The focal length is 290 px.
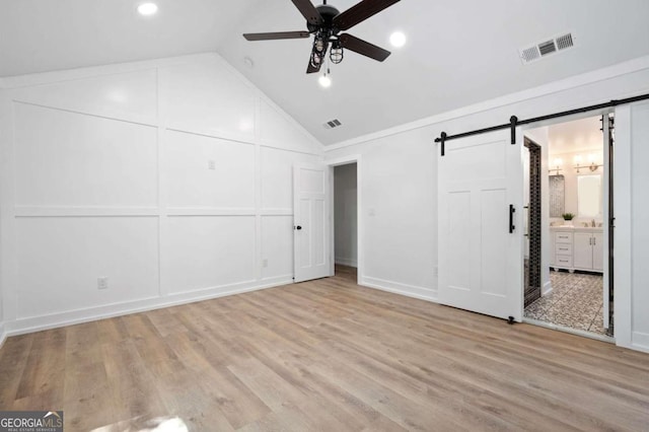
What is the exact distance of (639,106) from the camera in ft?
8.44

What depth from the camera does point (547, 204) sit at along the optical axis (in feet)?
14.4

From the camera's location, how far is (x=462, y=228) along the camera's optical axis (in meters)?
3.69

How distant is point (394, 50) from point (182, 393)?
3.74 m

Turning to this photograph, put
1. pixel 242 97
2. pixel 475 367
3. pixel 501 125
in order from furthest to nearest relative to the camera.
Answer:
pixel 242 97
pixel 501 125
pixel 475 367

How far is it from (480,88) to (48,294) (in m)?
5.29

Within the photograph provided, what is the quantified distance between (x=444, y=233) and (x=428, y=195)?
59 cm

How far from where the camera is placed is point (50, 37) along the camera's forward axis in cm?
262

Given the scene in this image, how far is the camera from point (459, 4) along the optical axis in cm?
266

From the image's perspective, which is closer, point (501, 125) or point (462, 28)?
point (462, 28)

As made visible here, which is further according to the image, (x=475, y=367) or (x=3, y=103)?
(x=3, y=103)

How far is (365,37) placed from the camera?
3248 millimetres

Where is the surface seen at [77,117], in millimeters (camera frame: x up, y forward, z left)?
(1119, 3336, 2795)

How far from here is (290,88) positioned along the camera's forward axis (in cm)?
456

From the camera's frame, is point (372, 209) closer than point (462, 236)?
No

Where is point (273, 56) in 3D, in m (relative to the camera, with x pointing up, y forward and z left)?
(2.22, 4.09, 0.71)

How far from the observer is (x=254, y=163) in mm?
4781

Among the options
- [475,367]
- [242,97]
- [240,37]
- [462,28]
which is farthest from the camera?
[242,97]

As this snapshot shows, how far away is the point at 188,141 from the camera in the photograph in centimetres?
412

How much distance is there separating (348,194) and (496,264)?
430 cm

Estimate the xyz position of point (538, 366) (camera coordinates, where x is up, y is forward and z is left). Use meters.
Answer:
(-1.17, 2.29, -1.67)

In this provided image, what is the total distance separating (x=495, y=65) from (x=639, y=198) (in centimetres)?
178

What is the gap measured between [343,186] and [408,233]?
3.32m
